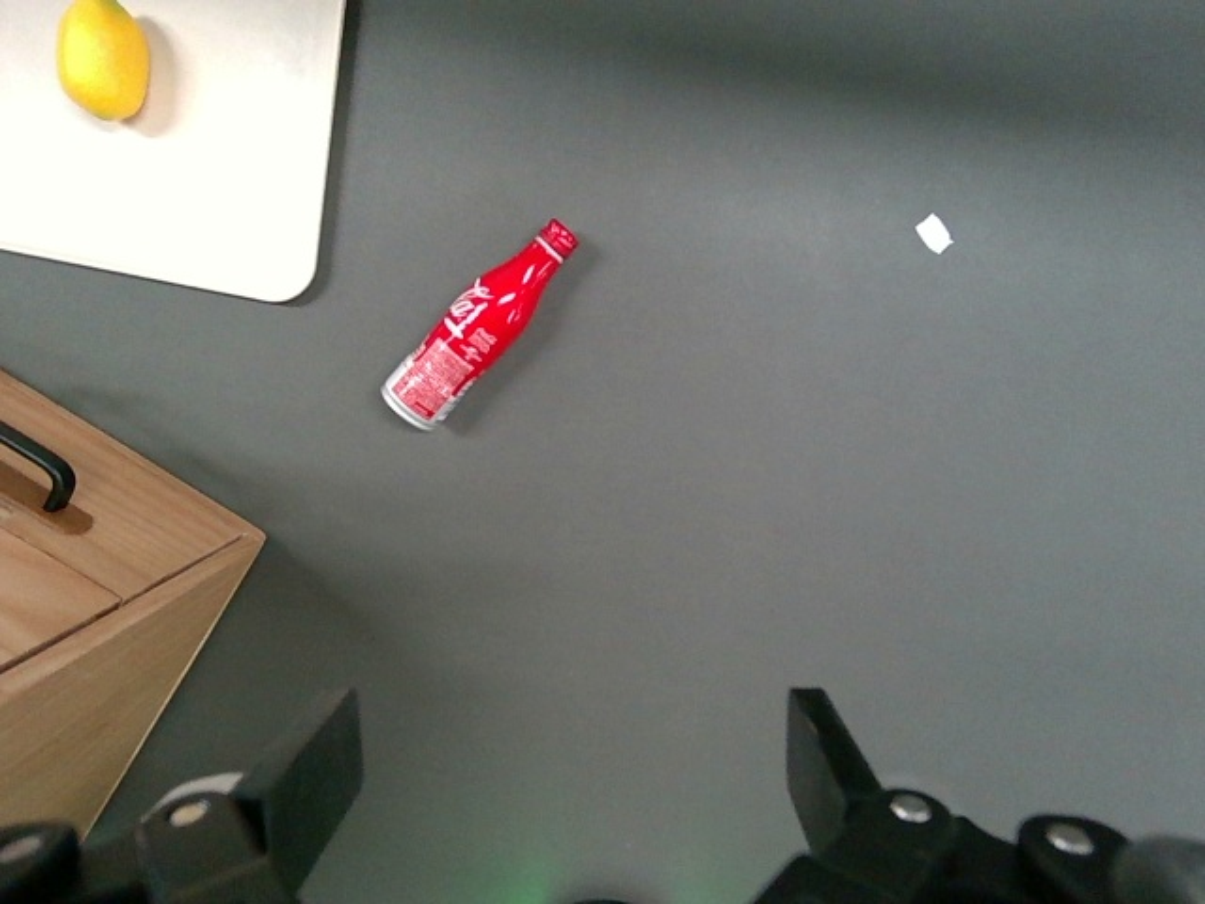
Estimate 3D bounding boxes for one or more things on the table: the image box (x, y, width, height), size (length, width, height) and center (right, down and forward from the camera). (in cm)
red soda bottle: [382, 220, 196, 209]; [18.4, 5.0, 5.3]; [-8.8, -9.8, 55.8] cm

